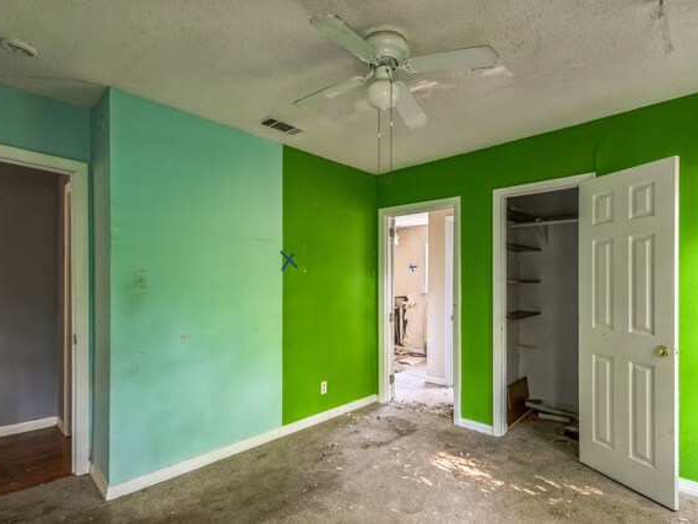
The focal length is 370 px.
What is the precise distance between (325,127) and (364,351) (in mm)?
2334

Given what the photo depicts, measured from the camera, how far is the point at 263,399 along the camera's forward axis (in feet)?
10.0

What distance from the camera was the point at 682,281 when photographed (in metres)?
2.33

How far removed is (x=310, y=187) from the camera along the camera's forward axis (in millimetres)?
3495

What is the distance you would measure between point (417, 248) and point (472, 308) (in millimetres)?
3774

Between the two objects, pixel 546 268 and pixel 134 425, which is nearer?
pixel 134 425

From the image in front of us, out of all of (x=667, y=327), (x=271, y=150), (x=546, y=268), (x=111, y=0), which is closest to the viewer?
(x=111, y=0)

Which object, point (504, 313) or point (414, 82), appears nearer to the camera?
point (414, 82)

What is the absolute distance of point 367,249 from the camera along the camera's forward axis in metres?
4.06

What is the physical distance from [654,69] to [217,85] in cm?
249

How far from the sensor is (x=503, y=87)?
7.31ft

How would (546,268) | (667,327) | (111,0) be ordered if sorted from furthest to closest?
(546,268) → (667,327) → (111,0)

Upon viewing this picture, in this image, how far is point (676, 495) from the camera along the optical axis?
2.08m

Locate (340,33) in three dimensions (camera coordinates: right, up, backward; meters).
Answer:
(-0.03, 0.88, -1.43)

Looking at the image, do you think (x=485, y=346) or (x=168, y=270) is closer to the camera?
(x=168, y=270)

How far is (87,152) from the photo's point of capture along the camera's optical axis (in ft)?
8.62

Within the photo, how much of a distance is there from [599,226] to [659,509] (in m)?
1.75

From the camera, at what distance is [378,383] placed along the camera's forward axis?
4083mm

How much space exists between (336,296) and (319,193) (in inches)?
40.3

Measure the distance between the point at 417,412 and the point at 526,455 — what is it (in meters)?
1.13

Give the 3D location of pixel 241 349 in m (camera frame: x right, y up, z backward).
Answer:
(-0.84, -0.68, -2.92)

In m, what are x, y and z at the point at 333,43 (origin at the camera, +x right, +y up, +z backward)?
(-0.08, 1.08, -1.83)

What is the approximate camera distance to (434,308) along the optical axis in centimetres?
492
